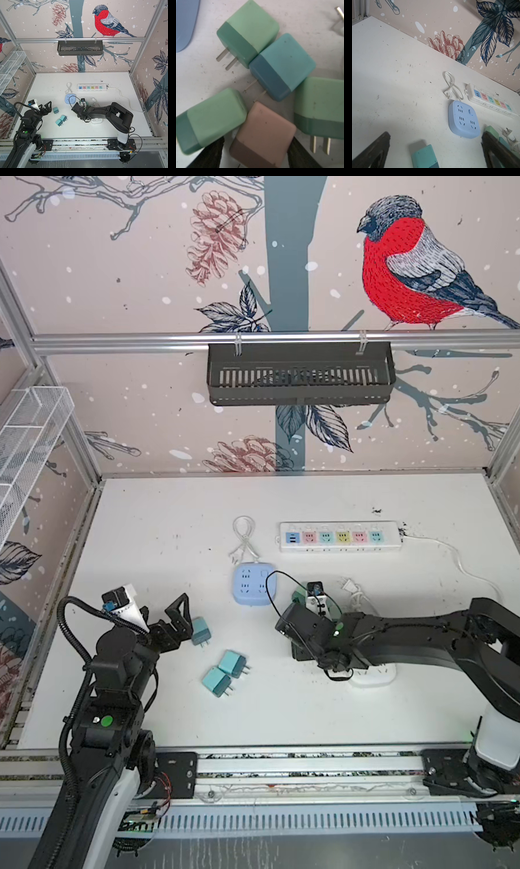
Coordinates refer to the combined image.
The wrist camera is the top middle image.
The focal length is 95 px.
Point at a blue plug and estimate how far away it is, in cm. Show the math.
Position in the image: (283, 65)
Opposite edges: (265, 48), (298, 85)
Size in pixels = sqrt((298 - 265)**2 + (85 - 48)**2) = 50 px
Physical size ~ 4.0 cm
Distance from the camera = focal length * physical size / size in pixels = 95 * 4.0 / 50 = 7.6 cm
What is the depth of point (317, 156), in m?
0.10
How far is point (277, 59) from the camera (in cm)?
7.9
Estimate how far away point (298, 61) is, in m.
0.08
